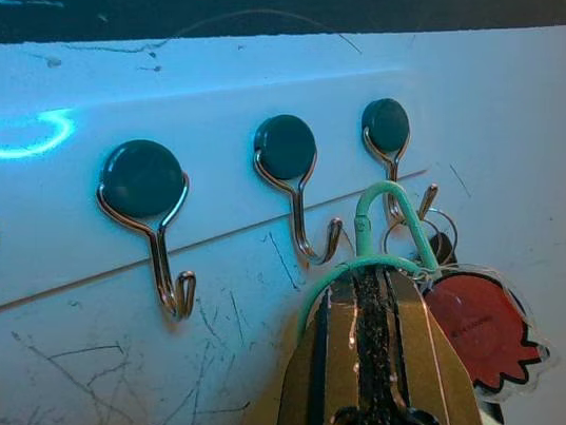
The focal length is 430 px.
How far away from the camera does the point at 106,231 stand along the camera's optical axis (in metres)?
0.104

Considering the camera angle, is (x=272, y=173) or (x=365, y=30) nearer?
(x=272, y=173)

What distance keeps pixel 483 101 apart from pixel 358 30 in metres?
0.077

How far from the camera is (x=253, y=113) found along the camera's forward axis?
125 millimetres

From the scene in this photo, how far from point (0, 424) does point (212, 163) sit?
74 millimetres

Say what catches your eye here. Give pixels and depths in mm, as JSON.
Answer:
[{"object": "hook", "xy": [390, 162], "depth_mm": 152}]

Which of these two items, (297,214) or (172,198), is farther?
(297,214)

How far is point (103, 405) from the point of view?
104 mm

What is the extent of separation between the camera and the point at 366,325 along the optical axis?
0.270ft

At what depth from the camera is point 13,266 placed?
0.308ft

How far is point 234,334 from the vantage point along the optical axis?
0.400ft

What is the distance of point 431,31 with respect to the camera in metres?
0.170

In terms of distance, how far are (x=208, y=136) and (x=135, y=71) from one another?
0.079ft

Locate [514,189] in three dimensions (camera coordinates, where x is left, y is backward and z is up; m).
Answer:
(-0.113, -0.205, 0.011)

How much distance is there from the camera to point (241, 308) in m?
0.123

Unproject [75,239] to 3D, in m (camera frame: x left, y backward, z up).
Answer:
(0.047, -0.100, -0.006)

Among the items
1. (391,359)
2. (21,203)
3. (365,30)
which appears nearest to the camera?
(391,359)

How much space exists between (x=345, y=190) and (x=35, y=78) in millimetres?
92
